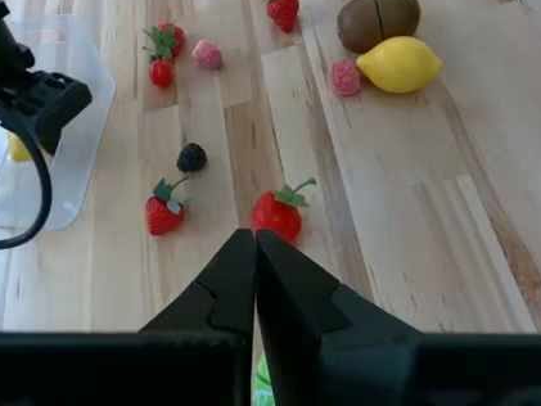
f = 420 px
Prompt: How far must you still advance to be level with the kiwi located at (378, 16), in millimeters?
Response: 256 mm.

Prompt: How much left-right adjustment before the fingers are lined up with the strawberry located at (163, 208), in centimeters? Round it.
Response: Around 6 cm left.

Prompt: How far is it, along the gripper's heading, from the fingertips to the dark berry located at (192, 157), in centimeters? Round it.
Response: Roughly 24 cm.

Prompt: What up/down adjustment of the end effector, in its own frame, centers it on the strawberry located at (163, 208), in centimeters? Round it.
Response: The gripper should go 8 cm down.

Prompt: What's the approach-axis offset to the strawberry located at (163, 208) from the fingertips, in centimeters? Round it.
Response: About 21 cm along the axis.

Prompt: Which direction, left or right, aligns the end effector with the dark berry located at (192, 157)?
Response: The dark berry located at (192, 157)? left.

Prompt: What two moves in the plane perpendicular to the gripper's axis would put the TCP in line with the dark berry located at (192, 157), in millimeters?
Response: Move the gripper 37 mm left and 47 mm down.

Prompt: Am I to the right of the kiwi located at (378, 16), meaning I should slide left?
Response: no

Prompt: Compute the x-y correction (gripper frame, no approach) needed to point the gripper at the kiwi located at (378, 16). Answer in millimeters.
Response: The in-plane displacement from the gripper axis to the kiwi located at (378, 16) amounts to 112 mm right and 65 mm up.

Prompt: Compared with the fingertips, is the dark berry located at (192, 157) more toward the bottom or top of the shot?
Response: The dark berry located at (192, 157) is closer to the top edge than the fingertips.

